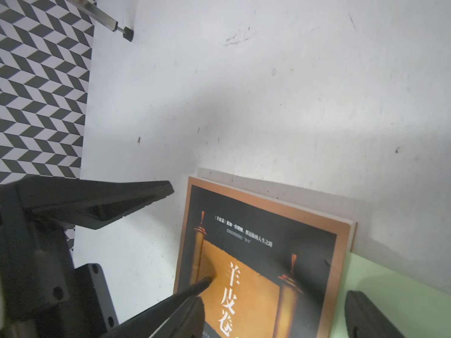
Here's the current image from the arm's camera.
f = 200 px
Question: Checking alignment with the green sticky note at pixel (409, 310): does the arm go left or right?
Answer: Right.

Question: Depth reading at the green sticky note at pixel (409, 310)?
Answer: Approx. 9.3 centimeters.

